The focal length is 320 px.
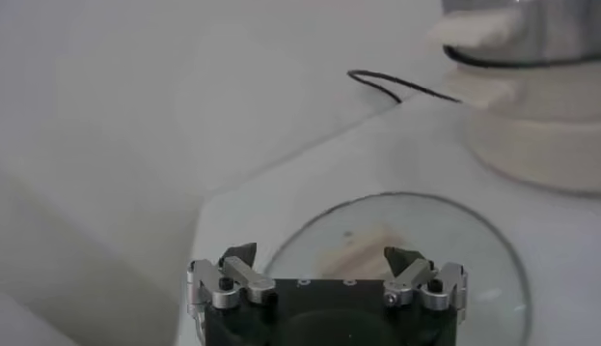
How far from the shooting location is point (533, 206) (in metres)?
0.331

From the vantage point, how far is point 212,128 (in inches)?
23.48

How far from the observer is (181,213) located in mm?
663

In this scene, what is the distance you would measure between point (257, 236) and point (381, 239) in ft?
0.766

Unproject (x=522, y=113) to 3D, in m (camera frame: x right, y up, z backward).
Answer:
(0.216, 0.058, -0.304)

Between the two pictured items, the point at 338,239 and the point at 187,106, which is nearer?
the point at 338,239

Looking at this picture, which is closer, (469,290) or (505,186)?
(469,290)

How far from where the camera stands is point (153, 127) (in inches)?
22.70

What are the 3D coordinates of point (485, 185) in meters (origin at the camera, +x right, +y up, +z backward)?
(0.225, -0.015, -0.380)

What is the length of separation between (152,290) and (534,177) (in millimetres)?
769

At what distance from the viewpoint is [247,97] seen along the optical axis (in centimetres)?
58.3

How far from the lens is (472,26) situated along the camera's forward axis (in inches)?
10.61

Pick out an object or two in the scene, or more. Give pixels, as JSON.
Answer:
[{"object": "black cord", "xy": [410, 85]}, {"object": "glass lid", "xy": [477, 248]}]

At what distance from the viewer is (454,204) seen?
37.2 cm

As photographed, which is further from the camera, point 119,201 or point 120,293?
point 120,293

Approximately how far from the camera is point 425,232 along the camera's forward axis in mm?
356

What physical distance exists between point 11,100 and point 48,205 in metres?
0.201

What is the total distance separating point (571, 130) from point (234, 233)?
1.470 feet
